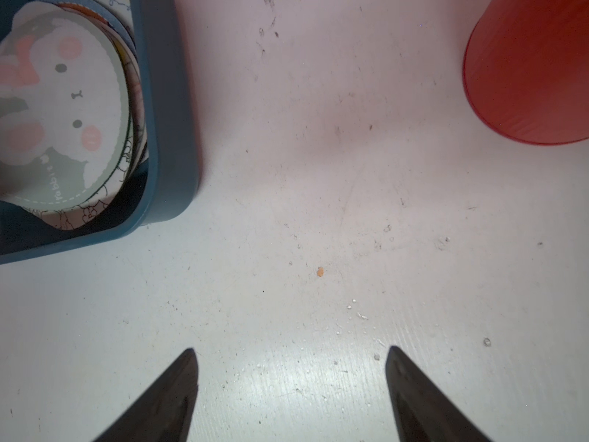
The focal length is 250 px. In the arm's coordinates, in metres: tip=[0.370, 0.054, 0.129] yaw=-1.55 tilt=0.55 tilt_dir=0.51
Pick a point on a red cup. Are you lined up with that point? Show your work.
Red cup: at (562, 60)
Going straight down, the gripper lands at: (334, 287)
Error right in the picture ≈ 0.103 m
Error up in the picture ≈ 0.113 m
Picture right, in the arm's axes = (cos(yaw), sin(yaw)) = (cos(-1.55), sin(-1.55)) = (0.021, -1.000)
Picture up, in the arm's axes = (-sin(yaw), cos(yaw)) = (1.000, 0.021)
Move = error right × picture right + error up × picture up = 0.103 × (0.021, -1.000) + 0.113 × (1.000, 0.021) = (0.115, -0.101) m
New position = tip + move = (0.370, 0.054) + (0.115, -0.101) = (0.485, -0.047) m
Length of the move = √(0.115² + (-0.101)²) = 0.153 m
Lined up (within 0.02 m)? 0.153 ≥ 0.02, so no
